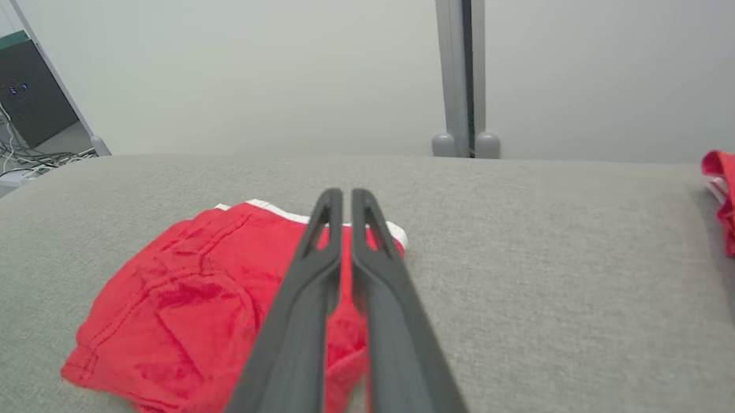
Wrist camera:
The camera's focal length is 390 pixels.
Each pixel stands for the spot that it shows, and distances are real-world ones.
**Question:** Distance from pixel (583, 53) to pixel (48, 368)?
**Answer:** Around 66.5 cm.

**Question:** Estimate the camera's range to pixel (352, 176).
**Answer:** The depth is 39.1 cm.

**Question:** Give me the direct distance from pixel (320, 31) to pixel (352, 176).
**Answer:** Close to 36.8 cm.

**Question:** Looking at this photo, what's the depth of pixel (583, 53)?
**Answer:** It's 52.7 cm away.

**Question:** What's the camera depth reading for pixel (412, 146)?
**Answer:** The camera is 71.1 cm from pixel (412, 146).

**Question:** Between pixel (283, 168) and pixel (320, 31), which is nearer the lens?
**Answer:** Looks like pixel (283, 168).

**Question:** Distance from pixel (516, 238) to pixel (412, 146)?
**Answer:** Roughly 45.5 cm.

